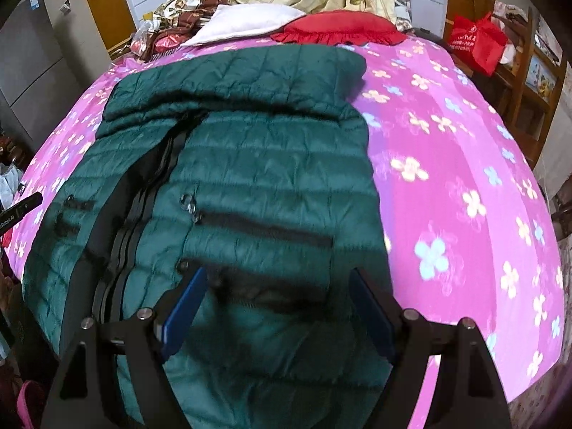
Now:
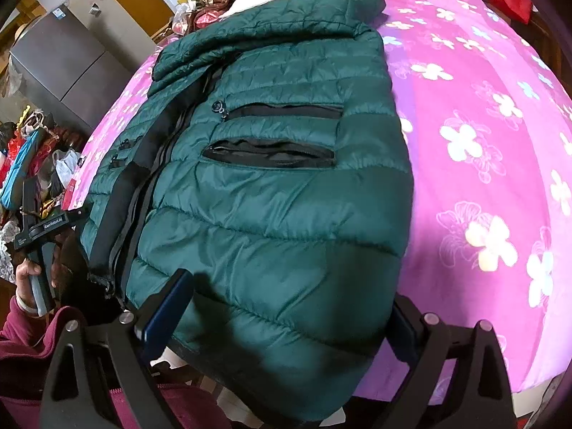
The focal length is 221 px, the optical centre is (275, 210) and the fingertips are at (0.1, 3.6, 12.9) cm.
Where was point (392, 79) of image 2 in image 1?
[379, 192]
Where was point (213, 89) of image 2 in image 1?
[176, 163]
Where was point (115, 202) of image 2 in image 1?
[75, 300]
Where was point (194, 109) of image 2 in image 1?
[156, 193]
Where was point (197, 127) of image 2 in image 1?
[164, 225]
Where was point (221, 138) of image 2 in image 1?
[198, 254]
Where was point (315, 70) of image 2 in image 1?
[301, 171]
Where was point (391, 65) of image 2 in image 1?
[373, 158]
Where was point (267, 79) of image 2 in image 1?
[246, 173]
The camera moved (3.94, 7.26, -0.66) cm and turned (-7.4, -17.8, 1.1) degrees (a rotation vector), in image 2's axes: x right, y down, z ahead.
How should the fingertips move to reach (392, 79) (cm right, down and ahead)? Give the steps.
Match in image 1: (379, 192)
Lens distortion: too large to triangulate
Depth by eye ≈ 16.6 cm
Right of the camera ≈ 11.4 cm
Down from the camera ≈ -12.9 cm
From the fingertips = (right, down, depth) − fingertips = (11.4, -12.9, 16.6) − (0.1, 3.6, 12.9) = (11.3, -16.5, 3.7) cm
If I closed now, would that point be between the fingertips? no
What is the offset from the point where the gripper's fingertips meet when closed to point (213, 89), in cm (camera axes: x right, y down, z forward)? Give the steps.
Match in image 1: (176, 163)
Lens distortion: too large to triangulate
Depth by eye ≈ 23.4 cm
Right of the camera ≈ -7.7 cm
Down from the camera ≈ -14.9 cm
From the fingertips = (right, down, depth) − fingertips = (-7.7, -14.9, 23.4) − (0.1, 3.6, 12.9) = (-7.8, -18.5, 10.5) cm
If I closed now, would that point be between the fingertips? no
